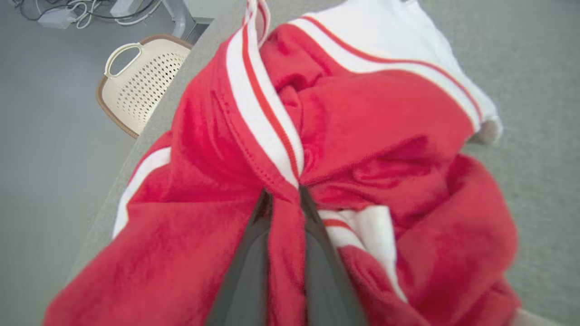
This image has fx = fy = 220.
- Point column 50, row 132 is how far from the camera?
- 78.7 cm
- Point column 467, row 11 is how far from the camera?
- 17.8 cm
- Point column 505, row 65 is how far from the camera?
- 14.7 cm
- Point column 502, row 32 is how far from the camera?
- 16.2 cm
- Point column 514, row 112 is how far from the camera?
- 13.0 cm
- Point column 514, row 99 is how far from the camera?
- 13.4 cm
